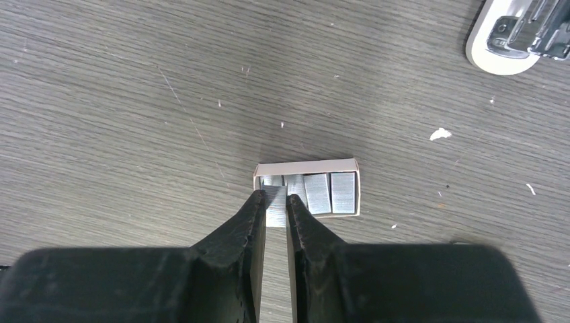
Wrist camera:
distance camera to the point at <309, 75>: 14.3cm
proximity winner the point at <226, 239> vs the point at <259, 91>: the point at <226, 239>
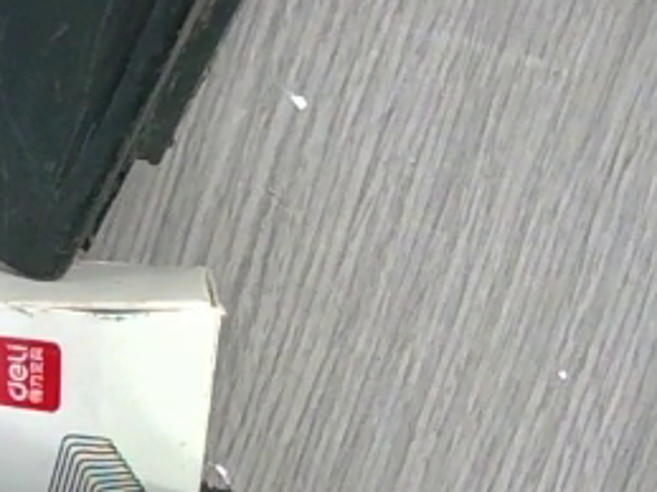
distance camera to the point at <123, 51>: 11.1cm
proximity winner the point at <409, 1> vs the point at <171, 24>: the point at <171, 24>
